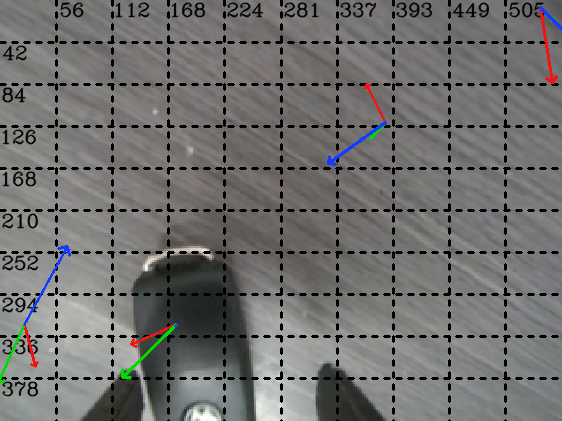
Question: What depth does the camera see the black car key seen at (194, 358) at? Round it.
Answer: The camera is separated from the black car key seen at (194, 358) by 3 in.

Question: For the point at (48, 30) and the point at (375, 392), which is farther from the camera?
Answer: Between the point at (48, 30) and the point at (375, 392), the greater distance from the camera belongs to the point at (375, 392).

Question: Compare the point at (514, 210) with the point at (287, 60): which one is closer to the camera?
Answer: Checking the point at (514, 210) against the point at (287, 60), the one with less depth is the point at (287, 60).

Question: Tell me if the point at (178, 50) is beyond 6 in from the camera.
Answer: No

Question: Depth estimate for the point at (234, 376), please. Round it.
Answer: The range from the camera to the point at (234, 376) is 4 in.

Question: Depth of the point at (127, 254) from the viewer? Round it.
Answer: Measured from the camera, the point at (127, 254) is 4 in away.

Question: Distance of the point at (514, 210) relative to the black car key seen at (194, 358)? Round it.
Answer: In the real scene, the black car key seen at (194, 358) and the point at (514, 210) are separated by 5 in, point to point.

